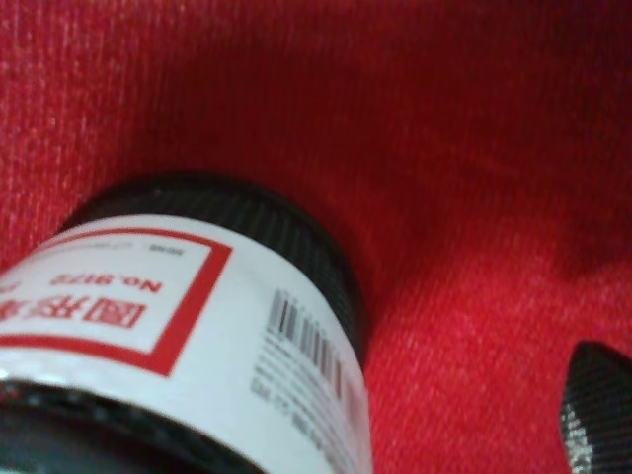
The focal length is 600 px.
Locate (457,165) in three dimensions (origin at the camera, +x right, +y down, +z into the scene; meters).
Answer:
(0.034, -0.017, 0.145)

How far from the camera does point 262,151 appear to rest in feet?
0.468

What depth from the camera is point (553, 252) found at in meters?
0.154

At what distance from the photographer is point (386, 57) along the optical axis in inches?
5.35

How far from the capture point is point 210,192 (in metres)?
0.133

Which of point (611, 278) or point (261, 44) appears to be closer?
point (261, 44)

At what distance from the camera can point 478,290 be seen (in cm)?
15.8

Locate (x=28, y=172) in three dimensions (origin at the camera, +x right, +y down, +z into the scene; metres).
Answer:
(-0.068, -0.014, 0.143)

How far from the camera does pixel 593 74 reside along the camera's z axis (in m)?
0.138

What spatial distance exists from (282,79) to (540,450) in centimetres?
12.9

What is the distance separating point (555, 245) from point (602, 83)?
4.0cm

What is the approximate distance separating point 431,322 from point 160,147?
0.271 feet

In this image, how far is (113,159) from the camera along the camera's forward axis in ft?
0.467

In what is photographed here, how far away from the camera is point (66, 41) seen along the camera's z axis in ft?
0.435

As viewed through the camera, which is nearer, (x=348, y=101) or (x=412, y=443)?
(x=348, y=101)

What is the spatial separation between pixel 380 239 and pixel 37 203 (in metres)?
0.084

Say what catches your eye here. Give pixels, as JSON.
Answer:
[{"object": "pen cup", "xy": [189, 326]}]
